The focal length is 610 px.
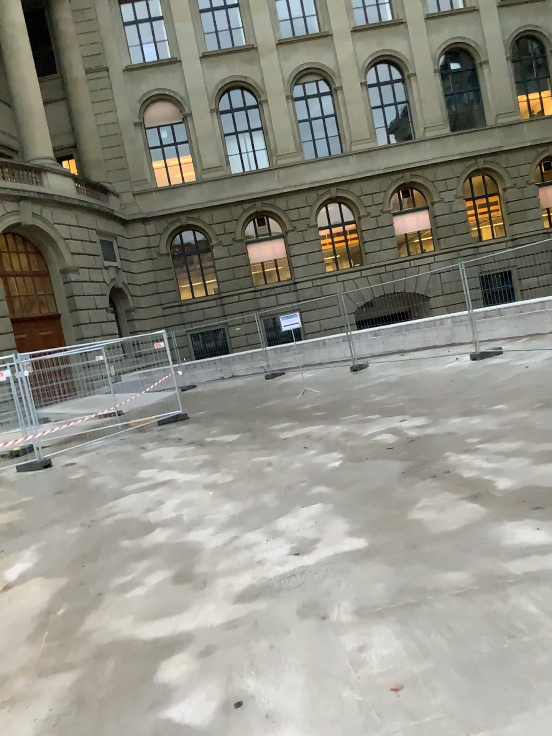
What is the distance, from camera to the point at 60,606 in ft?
12.5

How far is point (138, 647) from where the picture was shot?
3.05 m

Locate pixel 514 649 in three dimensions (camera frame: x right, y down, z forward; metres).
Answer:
(0.94, 1.13, 2.38)

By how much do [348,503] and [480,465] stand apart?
1153 millimetres

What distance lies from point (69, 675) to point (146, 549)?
5.44 ft

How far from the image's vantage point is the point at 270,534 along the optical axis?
4.37 meters

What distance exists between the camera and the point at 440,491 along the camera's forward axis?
455cm

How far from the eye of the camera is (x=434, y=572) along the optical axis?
126 inches

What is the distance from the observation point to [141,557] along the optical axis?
4.40m

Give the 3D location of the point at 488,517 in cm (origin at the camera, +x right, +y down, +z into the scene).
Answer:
(134, 98, 381)

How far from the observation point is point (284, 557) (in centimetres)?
386

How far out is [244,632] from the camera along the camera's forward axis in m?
2.95

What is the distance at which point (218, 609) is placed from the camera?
3279mm

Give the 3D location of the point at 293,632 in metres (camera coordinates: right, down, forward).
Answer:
(0.09, 1.27, 2.85)

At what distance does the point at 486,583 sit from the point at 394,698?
958mm
